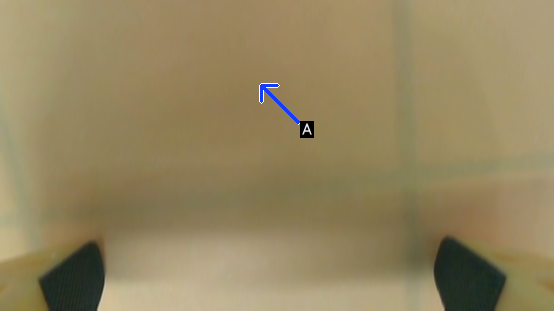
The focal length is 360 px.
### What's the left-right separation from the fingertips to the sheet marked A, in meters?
0.002 m left.

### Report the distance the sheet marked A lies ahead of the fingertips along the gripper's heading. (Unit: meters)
About 0.015 m, forward only.

